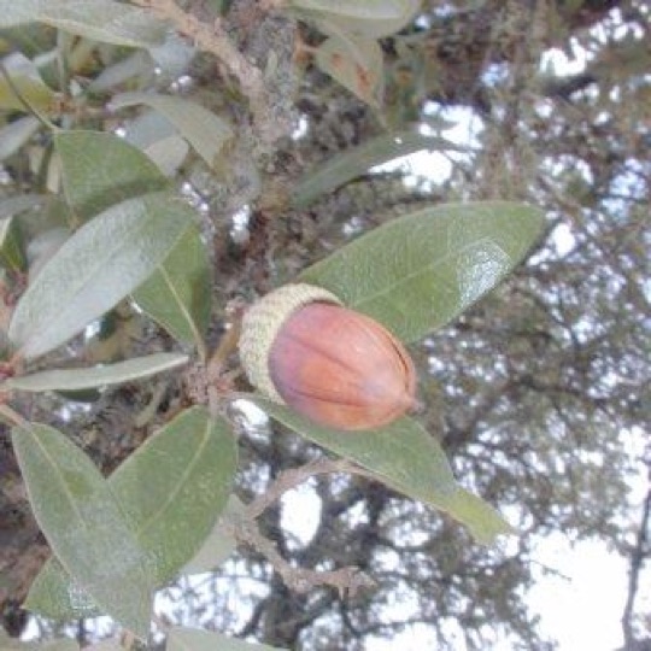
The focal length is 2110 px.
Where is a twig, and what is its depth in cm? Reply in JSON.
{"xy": [300, 574], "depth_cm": 27.5}
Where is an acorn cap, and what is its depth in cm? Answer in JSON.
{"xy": [270, 327], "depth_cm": 24.2}
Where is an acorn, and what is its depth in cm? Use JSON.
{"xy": [326, 359], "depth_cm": 23.8}
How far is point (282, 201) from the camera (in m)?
0.272
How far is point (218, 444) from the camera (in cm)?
26.1
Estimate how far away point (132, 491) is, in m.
0.258
